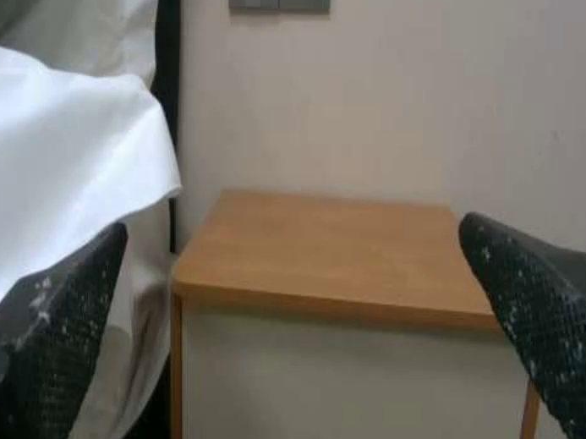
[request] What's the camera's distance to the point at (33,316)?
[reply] 77 millimetres.
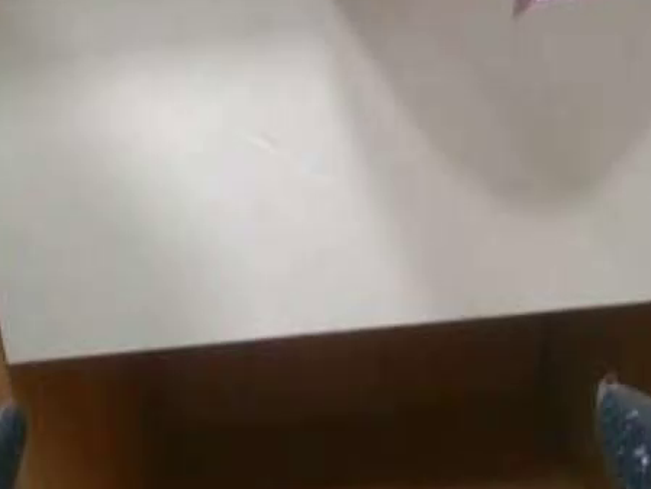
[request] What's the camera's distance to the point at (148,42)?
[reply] 305 millimetres.
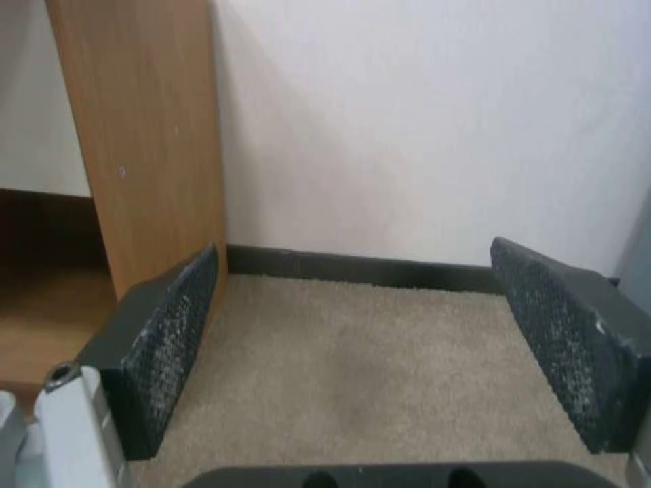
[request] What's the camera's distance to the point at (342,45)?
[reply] 562 millimetres.
